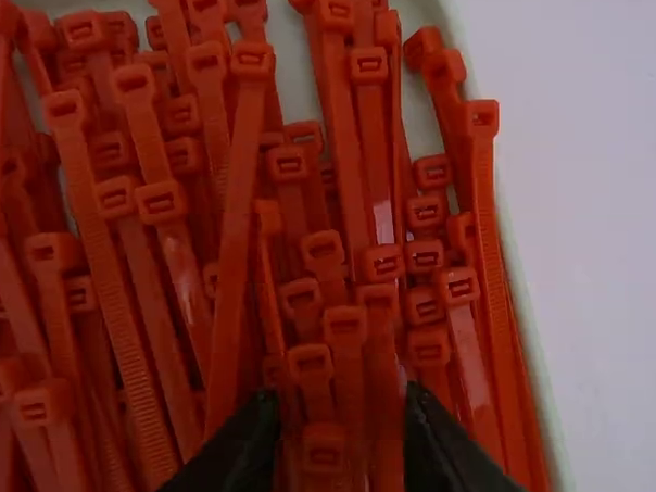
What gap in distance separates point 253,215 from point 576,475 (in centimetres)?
11.0

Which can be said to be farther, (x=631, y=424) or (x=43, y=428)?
(x=631, y=424)

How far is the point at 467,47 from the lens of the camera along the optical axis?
11.8cm

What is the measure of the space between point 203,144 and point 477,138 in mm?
62

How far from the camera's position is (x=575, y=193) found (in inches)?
4.57

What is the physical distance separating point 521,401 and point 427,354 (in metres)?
0.028

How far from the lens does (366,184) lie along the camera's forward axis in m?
0.103

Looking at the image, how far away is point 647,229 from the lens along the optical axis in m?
0.116

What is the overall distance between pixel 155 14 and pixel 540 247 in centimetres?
11.9

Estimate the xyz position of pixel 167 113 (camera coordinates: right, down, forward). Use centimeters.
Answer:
(-3.6, -3.0, 9.7)

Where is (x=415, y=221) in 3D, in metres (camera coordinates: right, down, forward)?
(0.021, -0.006, 0.104)

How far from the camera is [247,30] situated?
4.23 inches

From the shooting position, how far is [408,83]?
0.113 m

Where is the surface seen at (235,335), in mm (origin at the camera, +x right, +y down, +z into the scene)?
(-20, 19, 91)

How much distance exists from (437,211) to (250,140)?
48 millimetres

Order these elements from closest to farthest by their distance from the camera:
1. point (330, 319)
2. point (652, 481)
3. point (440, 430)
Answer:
1. point (440, 430)
2. point (330, 319)
3. point (652, 481)

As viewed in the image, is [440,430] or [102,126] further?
[102,126]

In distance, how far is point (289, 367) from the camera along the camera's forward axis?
0.298 ft

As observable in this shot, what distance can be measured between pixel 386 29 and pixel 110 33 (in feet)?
0.218

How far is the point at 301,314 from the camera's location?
0.094m

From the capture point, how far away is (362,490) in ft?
0.299

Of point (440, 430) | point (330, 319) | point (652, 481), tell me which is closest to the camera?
point (440, 430)

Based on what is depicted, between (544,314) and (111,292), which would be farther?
(544,314)
